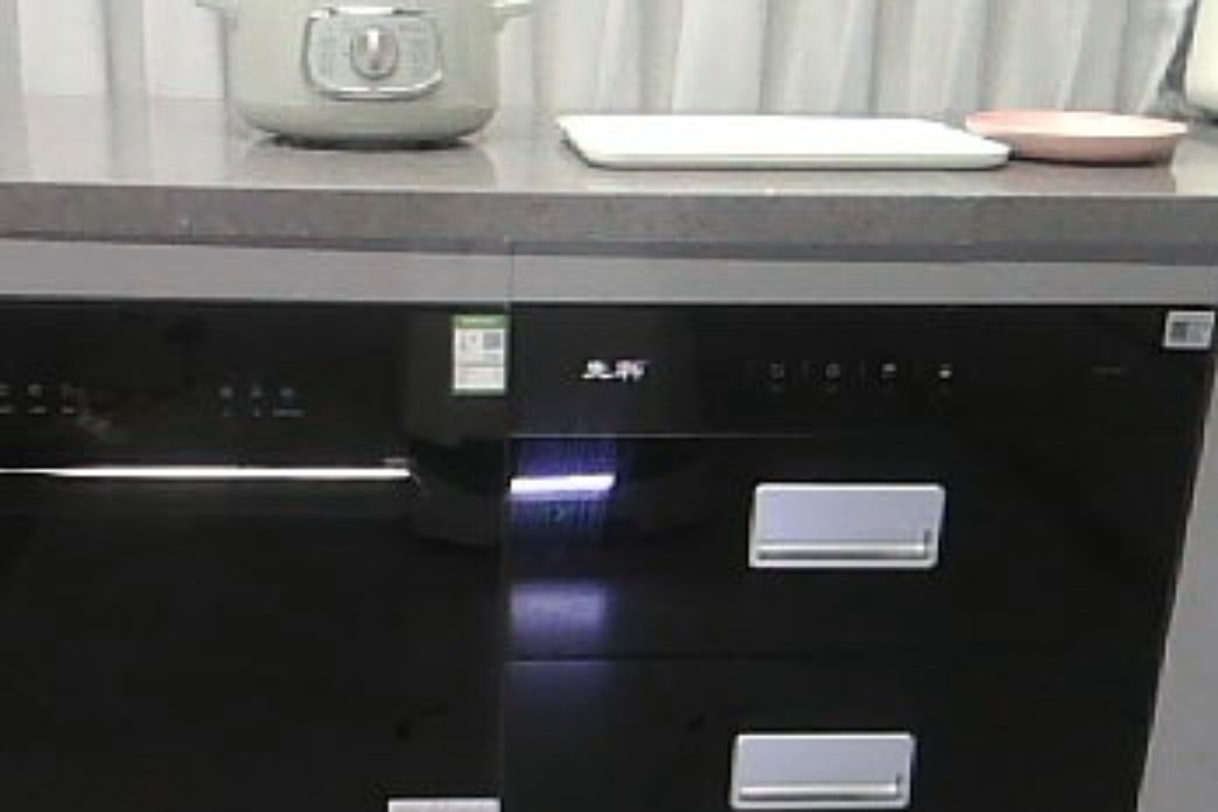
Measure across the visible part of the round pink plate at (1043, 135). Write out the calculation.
Physical span ≈ 17.9 cm
Edges: (970, 132), (1180, 142)
Span in pixels = √((1180 − 970)² + (142 − 132)²) = 210 px
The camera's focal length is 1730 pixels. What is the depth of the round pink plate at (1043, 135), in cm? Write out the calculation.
Depth = focal length × physical span ÷ span in pixels = 1730 × 17.9 ÷ 210 = 147.5 cm
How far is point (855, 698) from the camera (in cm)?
154.8
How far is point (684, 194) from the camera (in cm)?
134.8
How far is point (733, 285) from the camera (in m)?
1.385
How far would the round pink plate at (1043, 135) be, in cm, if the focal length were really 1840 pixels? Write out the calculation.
Depth = focal length × physical span ÷ span in pixels = 1840 × 17.9 ÷ 210 = 156.8 cm
